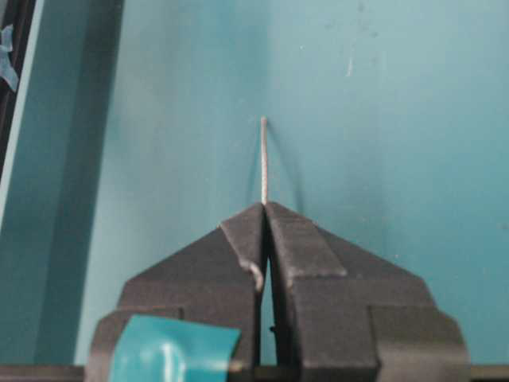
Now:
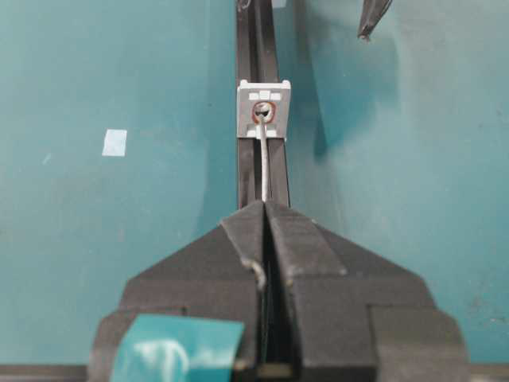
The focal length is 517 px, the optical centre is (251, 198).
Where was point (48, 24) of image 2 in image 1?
out of view
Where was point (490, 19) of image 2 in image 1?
out of view
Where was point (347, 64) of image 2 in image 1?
out of view
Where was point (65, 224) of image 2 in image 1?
out of view
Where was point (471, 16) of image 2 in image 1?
out of view
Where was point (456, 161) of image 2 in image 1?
[273, 75]
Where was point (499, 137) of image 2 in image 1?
[341, 41]
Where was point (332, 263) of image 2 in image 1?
on the gripper
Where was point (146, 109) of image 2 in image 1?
out of view
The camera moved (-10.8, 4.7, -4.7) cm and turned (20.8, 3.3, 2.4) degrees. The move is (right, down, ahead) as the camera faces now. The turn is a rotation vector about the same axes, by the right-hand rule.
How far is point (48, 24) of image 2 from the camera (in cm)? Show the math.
Match in image 1: out of view, so can't triangulate
Depth by eye ≈ 31.0 cm
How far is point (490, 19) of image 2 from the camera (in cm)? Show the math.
Match in image 1: out of view, so can't triangulate
Depth by eye ≈ 34.4 cm
